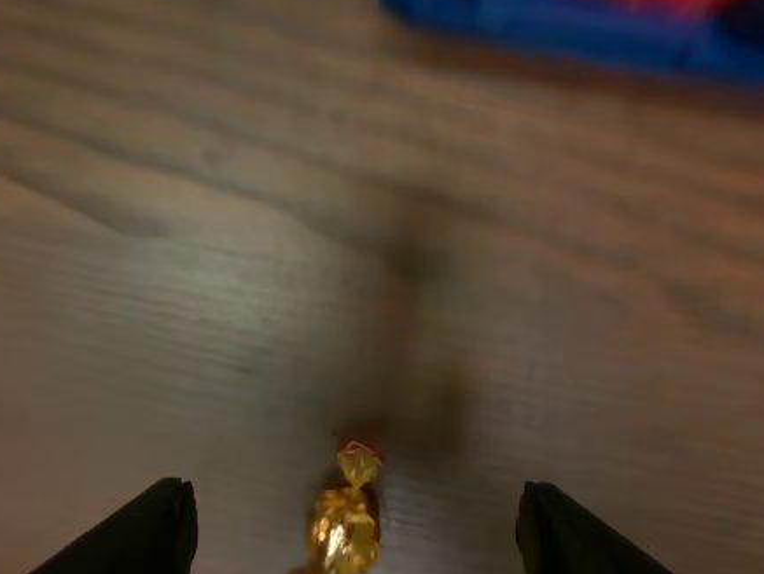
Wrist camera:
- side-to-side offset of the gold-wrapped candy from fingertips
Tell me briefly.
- For the gold-wrapped candy: 1.1 cm left.
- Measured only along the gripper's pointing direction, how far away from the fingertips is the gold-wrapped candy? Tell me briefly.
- 4.9 cm along the approach axis.
